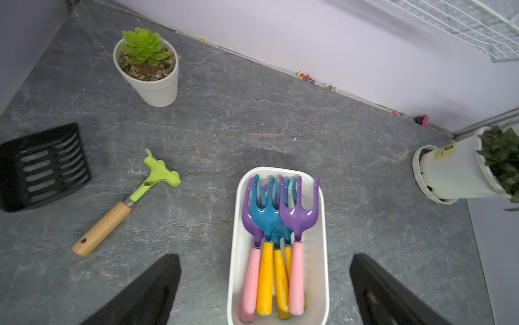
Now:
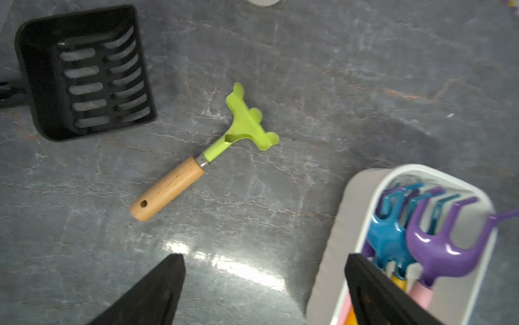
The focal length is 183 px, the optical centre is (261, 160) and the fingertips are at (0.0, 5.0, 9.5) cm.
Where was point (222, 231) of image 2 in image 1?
[151, 252]
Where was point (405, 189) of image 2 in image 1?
[271, 185]
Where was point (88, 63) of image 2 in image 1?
[42, 159]
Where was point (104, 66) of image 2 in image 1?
[54, 159]
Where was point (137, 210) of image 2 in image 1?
[78, 246]
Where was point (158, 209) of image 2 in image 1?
[96, 244]
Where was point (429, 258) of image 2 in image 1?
[298, 224]
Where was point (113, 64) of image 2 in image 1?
[61, 156]
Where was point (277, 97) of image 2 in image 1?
[180, 152]
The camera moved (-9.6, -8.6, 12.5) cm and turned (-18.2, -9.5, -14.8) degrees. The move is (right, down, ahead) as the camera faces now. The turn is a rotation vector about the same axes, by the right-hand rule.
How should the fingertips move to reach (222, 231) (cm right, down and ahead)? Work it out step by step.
Match in image 1: (151, 252)
Lens distortion: small
With the camera's turn undone = (151, 252) rotated by (18.2, 9.5, 14.8) degrees = (185, 161)
Shift in y = 161 - 231 = -70 px
Pixels from centre = 161 - 160 = 1 px
Depth = (focal length * move down - pixels from centre * move ahead) / shift = (183 * (-8.6) - 1 * 12.5) / (-70) = (-1573.8 - 12.5) / (-70) = -1586.3 / (-70) = 22.7 cm
Right of the camera ~ -4.8 cm
Down from the camera ~ 8.2 cm
From the fingertips = (right, down, depth) - fingertips = (-4.8, 8.2, 22.7) - (0.0, 5.0, 9.5) = (-4.8, 3.2, 13.2) cm
Is that point where the fingertips would close? no
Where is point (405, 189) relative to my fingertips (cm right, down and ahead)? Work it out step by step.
Match in image 1: (271, 185)
Lens distortion: small
With the camera's turn undone = (271, 185) rotated by (18.2, 9.5, 14.8) degrees = (303, 133)
Shift in x = 303 - 405 = -102 px
Pixels from centre = 303 - 261 = 42 px
Depth = (focal length * move right - pixels from centre * move ahead) / shift = (183 * (-9.6) - 42 * 12.5) / (-102) = (-1756.8 - 525) / (-102) = -2281.8 / (-102) = 22.4 cm
Right of the camera ~ 17.7 cm
Down from the camera ~ 3.3 cm
From the fingertips = (right, down, depth) - fingertips = (17.7, 3.3, 22.4) - (0.0, 5.0, 9.5) = (17.7, -1.7, 12.9) cm
Is that point where the fingertips would close? no
